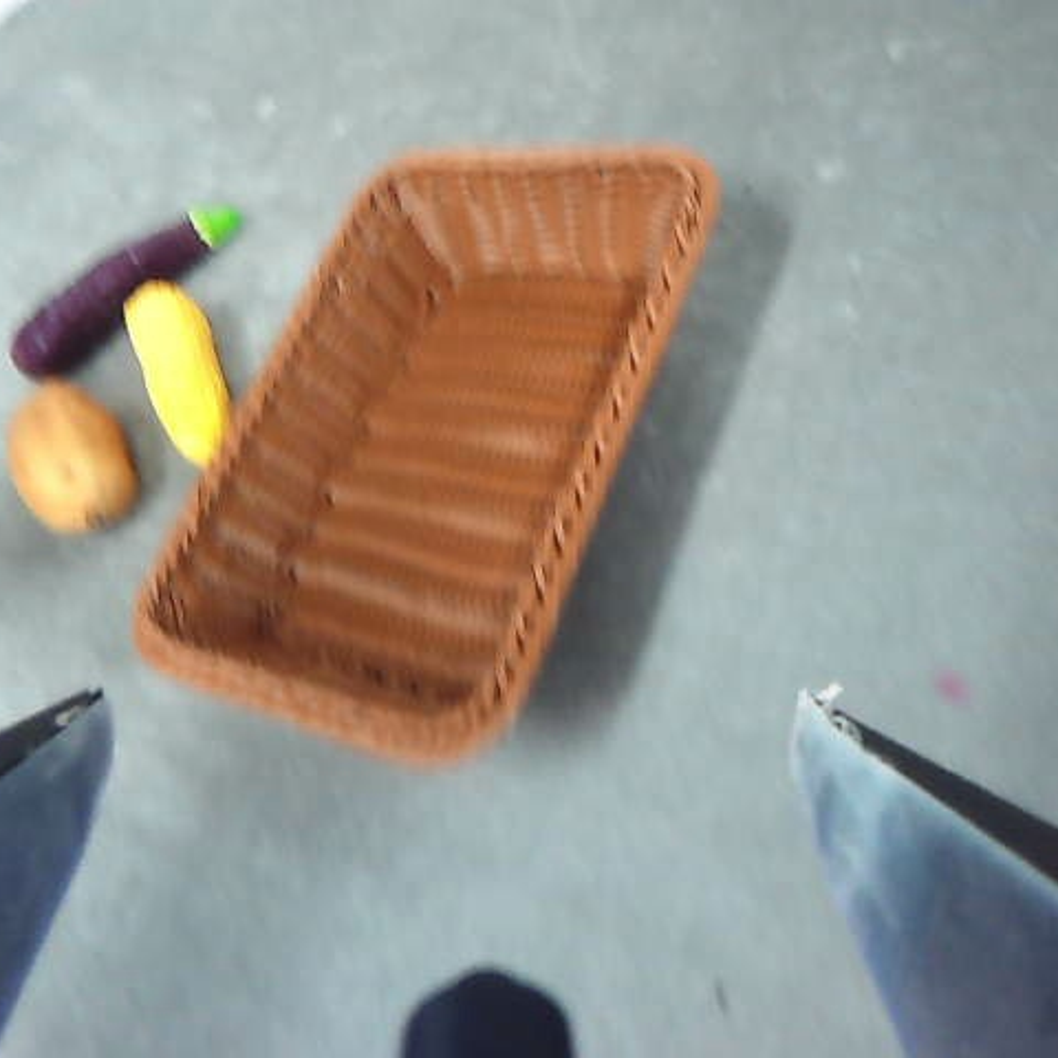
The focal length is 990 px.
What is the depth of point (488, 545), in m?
0.454
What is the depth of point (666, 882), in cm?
35.8
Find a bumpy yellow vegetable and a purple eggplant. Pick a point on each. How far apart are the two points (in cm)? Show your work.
Bumpy yellow vegetable: at (177, 366), depth ≈ 54.3 cm
Purple eggplant: at (109, 298), depth ≈ 61.3 cm
Offset in the image plane ≈ 8.2 cm
Depth offset = 61.3 - 54.3 = 7.0 cm
Total distance = sqrt(offset in the image plane^2 + depth offset^2) = sqrt(8.2^2 + 7.0^2) = 10.8 cm
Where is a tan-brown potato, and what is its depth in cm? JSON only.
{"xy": [73, 457], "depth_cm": 52.3}
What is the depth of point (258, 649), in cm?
45.8
